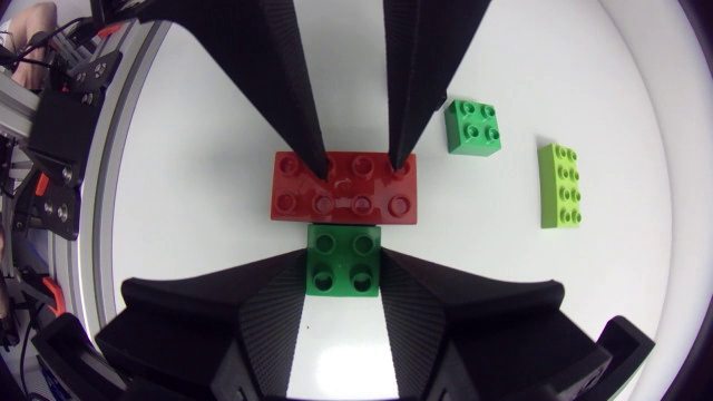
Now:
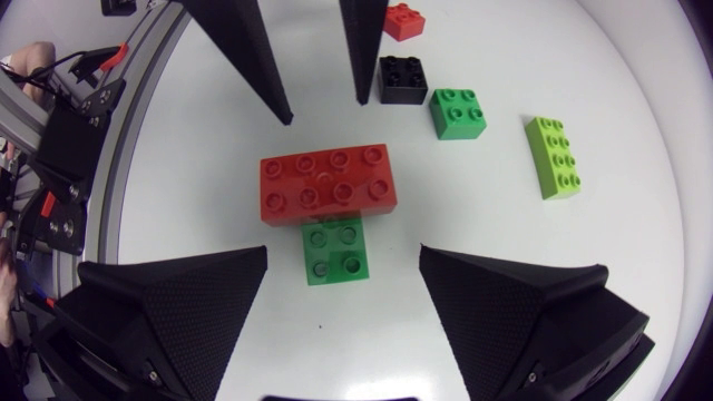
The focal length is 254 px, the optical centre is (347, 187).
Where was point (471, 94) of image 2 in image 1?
[491, 111]
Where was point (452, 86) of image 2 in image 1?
[474, 95]
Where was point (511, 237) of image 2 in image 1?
[502, 262]
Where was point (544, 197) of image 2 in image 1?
[542, 227]
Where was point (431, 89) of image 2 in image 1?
[450, 97]
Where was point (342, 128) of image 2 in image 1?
[351, 127]
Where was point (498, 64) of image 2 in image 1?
[523, 76]
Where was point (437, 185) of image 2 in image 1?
[440, 201]
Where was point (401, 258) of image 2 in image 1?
hidden
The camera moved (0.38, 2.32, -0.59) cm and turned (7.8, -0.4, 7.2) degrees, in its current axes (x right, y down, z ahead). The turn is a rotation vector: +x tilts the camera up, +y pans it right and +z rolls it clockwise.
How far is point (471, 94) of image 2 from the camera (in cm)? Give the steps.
In image 1: (491, 111)
Lens distortion: too large to triangulate
Depth ≈ 15.4 cm
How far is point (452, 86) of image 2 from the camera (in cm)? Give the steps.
In image 1: (474, 95)
Lens distortion: too large to triangulate
Depth ≈ 18.2 cm
